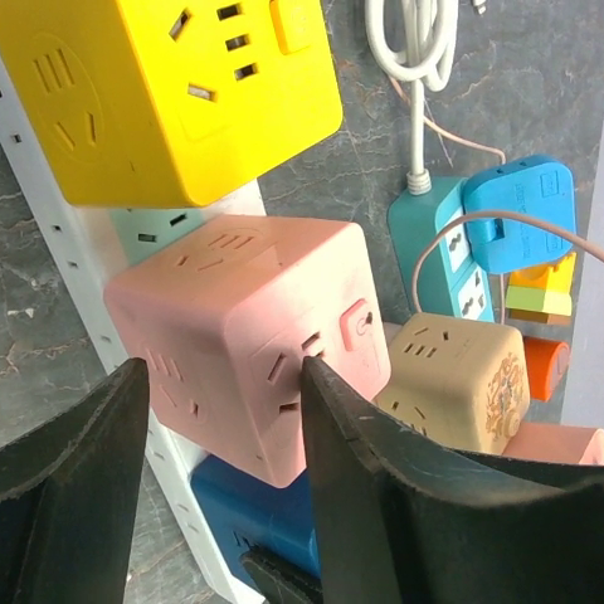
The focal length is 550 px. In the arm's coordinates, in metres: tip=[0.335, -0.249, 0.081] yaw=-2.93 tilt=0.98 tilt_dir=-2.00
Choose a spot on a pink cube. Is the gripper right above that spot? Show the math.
Pink cube: pixel (555, 443)
Where the gripper would land: (221, 371)
Gap right in the image ≈ 0.186 m
Gap up in the image ≈ -0.066 m
Image right, in the arm's axes = (cos(yaw), sin(yaw)) = (cos(-2.93), sin(-2.93)) = (-0.978, -0.210)
Image up, in the arm's axes = (-sin(yaw), cos(yaw)) = (0.210, -0.978)
Move = gap right × image right + gap up × image up = 0.186 × (-0.978, -0.210) + (-0.066) × (0.210, -0.978) = (-0.196, 0.025) m
New position = tip + move = (0.335, -0.249) + (-0.196, 0.025) = (0.139, -0.224) m
Distance to move = √((-0.196)² + 0.025²) = 0.198 m
Lined up (within 0.02 m)? 0.198 ≥ 0.02, so no
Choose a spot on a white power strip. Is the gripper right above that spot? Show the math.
White power strip: pixel (84, 246)
Where the gripper would land: (221, 371)
Gap right in the image ≈ -0.016 m
Gap up in the image ≈ 0.034 m
Image right, in the arm's axes = (cos(yaw), sin(yaw)) = (cos(-2.93), sin(-2.93)) = (-0.978, -0.210)
Image up, in the arm's axes = (-sin(yaw), cos(yaw)) = (0.210, -0.978)
Move = gap right × image right + gap up × image up = -0.016 × (-0.978, -0.210) + 0.034 × (0.210, -0.978) = (0.023, -0.030) m
New position = tip + move = (0.335, -0.249) + (0.023, -0.030) = (0.358, -0.279) m
Distance to move = √(0.023² + (-0.030)²) = 0.038 m
Lined up (within 0.02 m)? 0.038 ≥ 0.02, so no
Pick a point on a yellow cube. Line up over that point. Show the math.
Yellow cube: pixel (178, 93)
Where the gripper would land: (221, 371)
Gap right in the image ≈ -0.026 m
Gap up in the image ≈ 0.067 m
Image right, in the arm's axes = (cos(yaw), sin(yaw)) = (cos(-2.93), sin(-2.93)) = (-0.978, -0.210)
Image up, in the arm's axes = (-sin(yaw), cos(yaw)) = (0.210, -0.978)
Move = gap right × image right + gap up × image up = -0.026 × (-0.978, -0.210) + 0.067 × (0.210, -0.978) = (0.039, -0.060) m
New position = tip + move = (0.335, -0.249) + (0.039, -0.060) = (0.374, -0.309) m
Distance to move = √(0.039² + (-0.060)²) = 0.072 m
Lined up already (within 0.02 m)? 0.072 ≥ 0.02, so no
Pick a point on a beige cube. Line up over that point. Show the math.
Beige cube: pixel (454, 393)
Where the gripper would land: (221, 371)
Gap right in the image ≈ 0.140 m
Gap up in the image ≈ -0.036 m
Image right, in the arm's axes = (cos(yaw), sin(yaw)) = (cos(-2.93), sin(-2.93)) = (-0.978, -0.210)
Image up, in the arm's axes = (-sin(yaw), cos(yaw)) = (0.210, -0.978)
Move = gap right × image right + gap up × image up = 0.140 × (-0.978, -0.210) + (-0.036) × (0.210, -0.978) = (-0.144, 0.006) m
New position = tip + move = (0.335, -0.249) + (-0.144, 0.006) = (0.191, -0.243) m
Distance to move = √((-0.144)² + 0.006²) = 0.144 m
Lined up already (within 0.02 m)? 0.144 ≥ 0.02, so no
